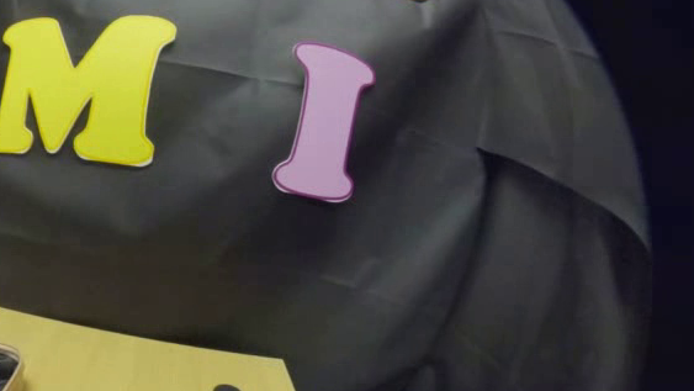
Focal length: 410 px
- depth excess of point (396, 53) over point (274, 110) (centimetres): 11
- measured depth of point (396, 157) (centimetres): 81
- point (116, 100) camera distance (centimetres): 56
